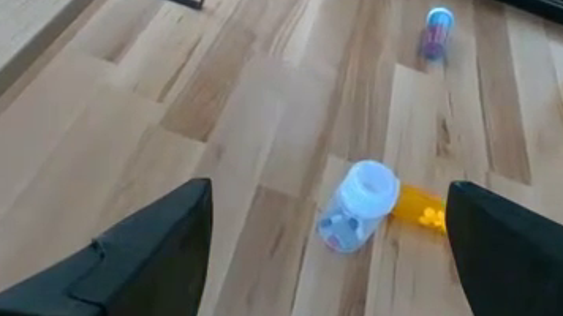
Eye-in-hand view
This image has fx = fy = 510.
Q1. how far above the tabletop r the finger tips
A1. 8.1in

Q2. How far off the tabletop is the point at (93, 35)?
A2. 0.0in

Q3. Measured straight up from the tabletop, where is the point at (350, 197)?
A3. 2.0in

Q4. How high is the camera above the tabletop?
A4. 11.5in

